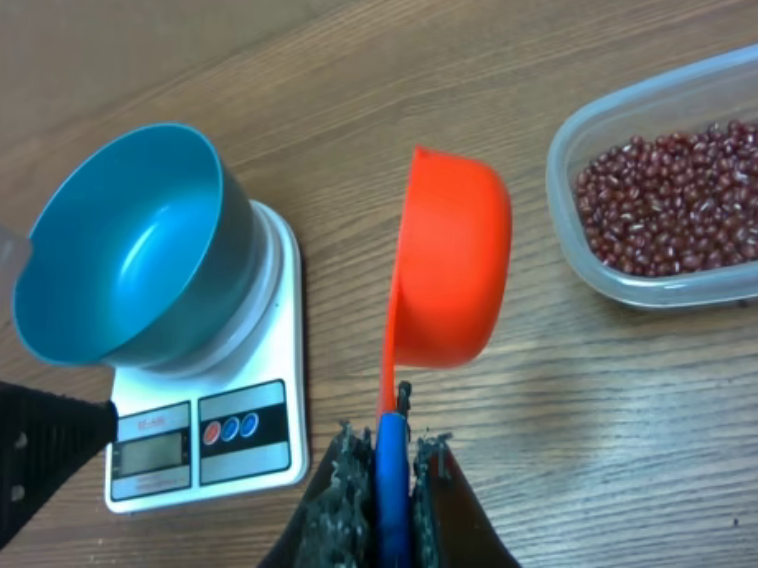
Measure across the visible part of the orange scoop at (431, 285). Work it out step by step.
True span ≈ 2.6 cm
Edges: (393, 279), (501, 296)
Span in the image = sqrt((501 - 393)^2 + (296 - 279)^2) = 109 px
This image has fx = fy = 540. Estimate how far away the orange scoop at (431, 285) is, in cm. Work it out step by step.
Depth = focal length * true span / span in the image = 540 * 2.6 / 109 = 12.9 cm
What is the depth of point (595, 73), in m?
0.377
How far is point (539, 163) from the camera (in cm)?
36.2
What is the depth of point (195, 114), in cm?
53.3
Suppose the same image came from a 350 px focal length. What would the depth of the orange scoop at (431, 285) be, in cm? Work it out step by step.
Depth = focal length * true span / span in the image = 350 * 2.6 / 109 = 8.3 cm
